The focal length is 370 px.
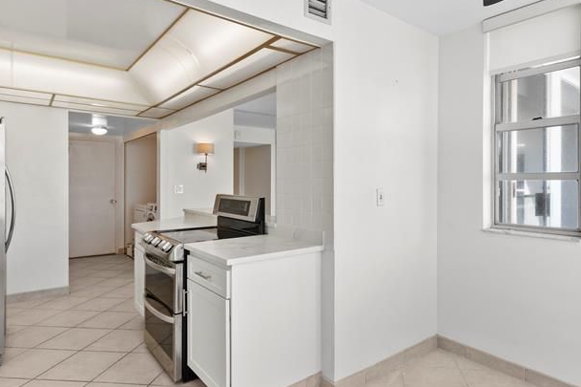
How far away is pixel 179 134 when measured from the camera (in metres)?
5.23

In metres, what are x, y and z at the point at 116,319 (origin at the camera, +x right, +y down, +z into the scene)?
(-1.63, 1.19, 3.74)

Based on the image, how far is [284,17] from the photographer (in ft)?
6.68

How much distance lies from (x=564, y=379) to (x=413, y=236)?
126 centimetres

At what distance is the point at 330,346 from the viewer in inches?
91.8

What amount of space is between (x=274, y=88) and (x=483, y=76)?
1546 mm

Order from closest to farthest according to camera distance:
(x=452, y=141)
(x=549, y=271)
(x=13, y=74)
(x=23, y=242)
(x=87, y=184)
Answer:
1. (x=549, y=271)
2. (x=452, y=141)
3. (x=13, y=74)
4. (x=23, y=242)
5. (x=87, y=184)

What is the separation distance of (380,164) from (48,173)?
3929mm

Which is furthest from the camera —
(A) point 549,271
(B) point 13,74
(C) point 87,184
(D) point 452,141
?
(C) point 87,184

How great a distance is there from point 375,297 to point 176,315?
1.30m

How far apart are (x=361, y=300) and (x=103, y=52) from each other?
3237mm

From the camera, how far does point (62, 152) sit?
461 cm

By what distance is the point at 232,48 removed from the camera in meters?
2.63

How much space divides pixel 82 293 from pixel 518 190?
473cm

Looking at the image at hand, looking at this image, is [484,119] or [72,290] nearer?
[484,119]

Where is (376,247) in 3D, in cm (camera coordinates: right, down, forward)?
(59, 37, 253)

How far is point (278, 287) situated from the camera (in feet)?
7.23

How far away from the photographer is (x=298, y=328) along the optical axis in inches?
90.3

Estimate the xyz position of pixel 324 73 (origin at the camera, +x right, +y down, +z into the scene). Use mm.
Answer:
(224, -763, 2354)

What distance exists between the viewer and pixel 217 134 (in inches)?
218

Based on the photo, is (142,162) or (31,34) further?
(142,162)

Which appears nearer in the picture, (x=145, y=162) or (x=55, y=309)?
(x=55, y=309)

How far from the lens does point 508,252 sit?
8.15 feet
